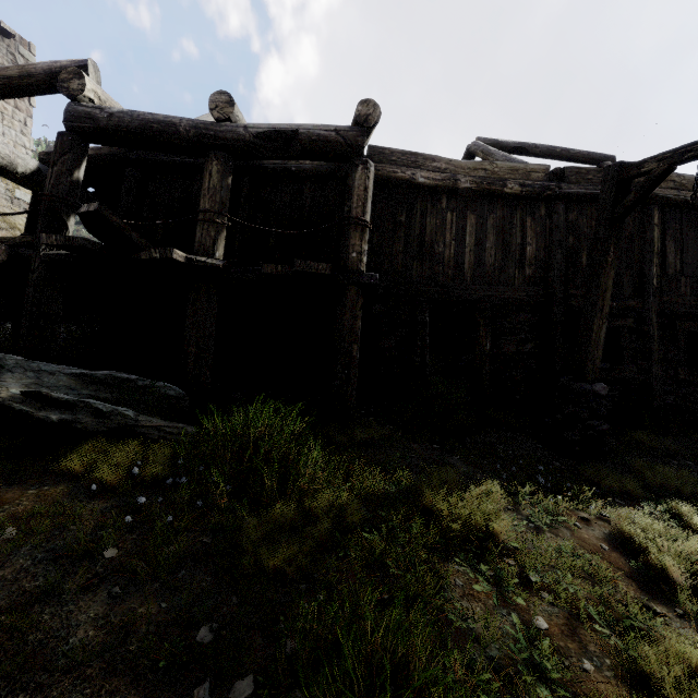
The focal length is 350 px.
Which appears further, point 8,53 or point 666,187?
point 8,53

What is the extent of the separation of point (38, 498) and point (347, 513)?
2676 millimetres

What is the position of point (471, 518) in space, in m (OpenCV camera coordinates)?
(1.19, 1.64, 3.38)

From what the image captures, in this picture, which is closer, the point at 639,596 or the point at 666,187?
the point at 639,596

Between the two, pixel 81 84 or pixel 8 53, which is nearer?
pixel 81 84

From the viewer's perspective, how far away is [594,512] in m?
3.98

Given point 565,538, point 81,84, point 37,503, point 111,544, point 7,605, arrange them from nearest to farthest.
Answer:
point 7,605 < point 111,544 < point 37,503 < point 565,538 < point 81,84

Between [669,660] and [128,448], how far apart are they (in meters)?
4.64

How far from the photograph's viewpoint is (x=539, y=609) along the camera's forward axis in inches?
104

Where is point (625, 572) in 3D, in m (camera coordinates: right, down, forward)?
(2.57, 2.07, 3.24)

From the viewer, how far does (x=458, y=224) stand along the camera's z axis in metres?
8.02

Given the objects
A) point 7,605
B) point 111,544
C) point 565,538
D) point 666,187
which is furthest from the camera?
point 666,187

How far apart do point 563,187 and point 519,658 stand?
9.12 meters

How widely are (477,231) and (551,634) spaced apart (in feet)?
24.5

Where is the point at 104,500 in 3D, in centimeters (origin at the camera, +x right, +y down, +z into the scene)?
(-218, 135, 311)

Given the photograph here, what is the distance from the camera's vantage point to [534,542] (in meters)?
3.40

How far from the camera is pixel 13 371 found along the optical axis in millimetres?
4297

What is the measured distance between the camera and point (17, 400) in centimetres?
378

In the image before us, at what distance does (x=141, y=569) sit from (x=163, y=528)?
0.36 metres

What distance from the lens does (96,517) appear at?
2.88 metres

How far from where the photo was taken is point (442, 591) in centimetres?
261

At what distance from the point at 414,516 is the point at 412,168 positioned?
23.9 ft

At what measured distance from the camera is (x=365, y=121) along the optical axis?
5484 mm
